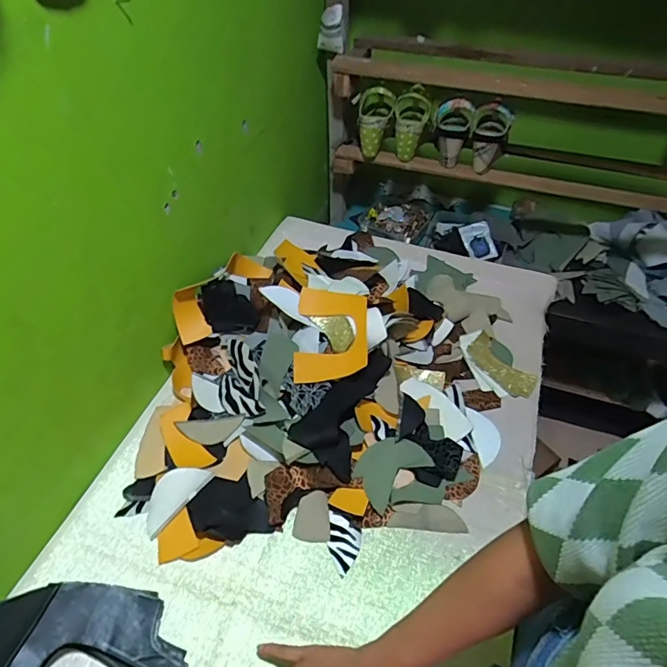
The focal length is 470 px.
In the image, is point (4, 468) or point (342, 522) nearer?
point (4, 468)

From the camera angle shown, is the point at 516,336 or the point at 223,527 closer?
the point at 223,527

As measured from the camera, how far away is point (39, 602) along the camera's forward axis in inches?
20.90

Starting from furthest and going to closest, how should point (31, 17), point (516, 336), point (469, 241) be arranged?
point (469, 241), point (516, 336), point (31, 17)

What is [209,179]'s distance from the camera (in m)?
0.817

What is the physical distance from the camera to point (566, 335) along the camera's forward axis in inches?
43.64

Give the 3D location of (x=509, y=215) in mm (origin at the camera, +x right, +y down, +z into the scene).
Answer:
(485, -323, 1292)

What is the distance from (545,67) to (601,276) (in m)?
0.505

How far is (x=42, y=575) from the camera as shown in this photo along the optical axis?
0.589m

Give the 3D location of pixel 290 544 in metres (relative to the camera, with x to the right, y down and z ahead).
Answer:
(-0.057, 0.281, 0.626)

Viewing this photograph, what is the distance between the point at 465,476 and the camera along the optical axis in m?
0.692

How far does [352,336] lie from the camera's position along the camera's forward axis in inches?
28.91

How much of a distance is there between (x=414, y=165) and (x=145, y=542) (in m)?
0.896

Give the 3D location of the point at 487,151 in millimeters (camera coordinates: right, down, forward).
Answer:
(313, -371, 955)

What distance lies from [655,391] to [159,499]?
1298 mm

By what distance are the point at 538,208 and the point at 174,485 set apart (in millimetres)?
1124

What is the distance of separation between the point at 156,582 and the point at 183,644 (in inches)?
3.18

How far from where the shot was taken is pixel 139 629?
1.791 ft

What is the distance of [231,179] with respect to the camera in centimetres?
86.5

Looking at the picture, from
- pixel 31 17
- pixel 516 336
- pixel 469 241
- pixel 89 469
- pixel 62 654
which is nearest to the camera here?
pixel 31 17

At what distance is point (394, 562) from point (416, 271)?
1.864 ft

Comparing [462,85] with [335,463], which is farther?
[462,85]

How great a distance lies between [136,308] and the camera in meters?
0.728
